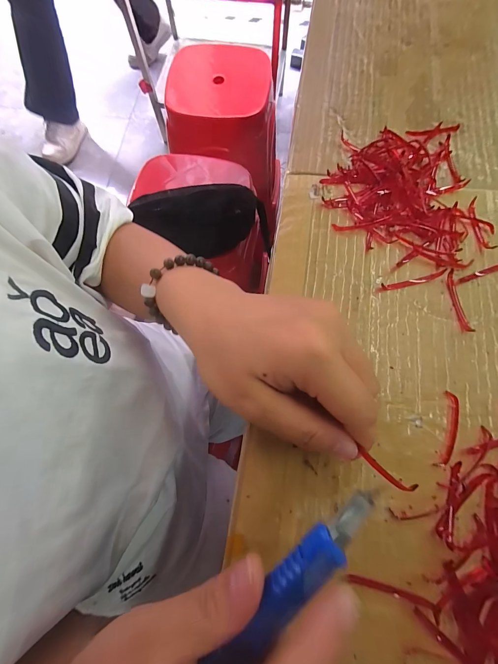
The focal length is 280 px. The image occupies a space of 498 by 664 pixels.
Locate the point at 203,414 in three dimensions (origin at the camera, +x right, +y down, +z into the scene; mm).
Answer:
(-66, 121, 411)

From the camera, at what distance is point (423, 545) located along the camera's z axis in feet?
0.514

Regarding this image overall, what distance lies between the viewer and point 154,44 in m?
1.317

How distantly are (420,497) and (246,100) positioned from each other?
87.7 cm

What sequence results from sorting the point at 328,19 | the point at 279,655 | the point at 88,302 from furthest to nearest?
the point at 328,19, the point at 88,302, the point at 279,655

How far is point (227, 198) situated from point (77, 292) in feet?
1.335

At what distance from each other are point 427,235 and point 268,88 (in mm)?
753

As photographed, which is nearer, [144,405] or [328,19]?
[144,405]

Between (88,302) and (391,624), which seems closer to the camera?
(391,624)

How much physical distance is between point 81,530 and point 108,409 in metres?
0.078

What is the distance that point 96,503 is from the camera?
0.200 metres

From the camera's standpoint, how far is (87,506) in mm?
193

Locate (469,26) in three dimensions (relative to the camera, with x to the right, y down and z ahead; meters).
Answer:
(0.216, -0.299, 0.277)

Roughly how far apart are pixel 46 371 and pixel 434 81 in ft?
1.293

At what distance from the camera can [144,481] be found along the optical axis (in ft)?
0.822

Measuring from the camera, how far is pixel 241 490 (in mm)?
170

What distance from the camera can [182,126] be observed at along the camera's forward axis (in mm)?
761

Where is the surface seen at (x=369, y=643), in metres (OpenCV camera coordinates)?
(0.062, 0.161, 0.146)

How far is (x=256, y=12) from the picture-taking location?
145.0cm

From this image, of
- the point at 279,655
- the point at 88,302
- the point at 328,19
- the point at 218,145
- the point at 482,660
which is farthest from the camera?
the point at 218,145

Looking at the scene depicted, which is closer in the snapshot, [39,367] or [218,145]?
[39,367]

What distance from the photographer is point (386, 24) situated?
0.281 meters

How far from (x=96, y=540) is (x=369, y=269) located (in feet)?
0.907
